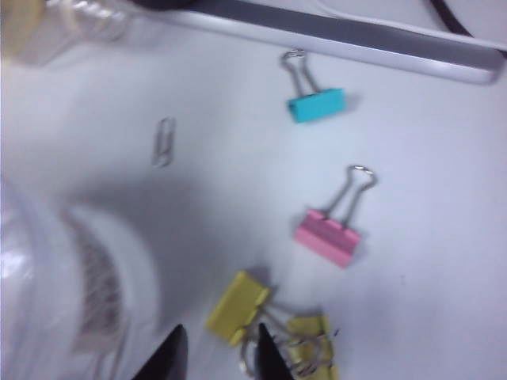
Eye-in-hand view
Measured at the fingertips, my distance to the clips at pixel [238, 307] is 0.053 meters.
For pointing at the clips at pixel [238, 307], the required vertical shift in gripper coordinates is down.
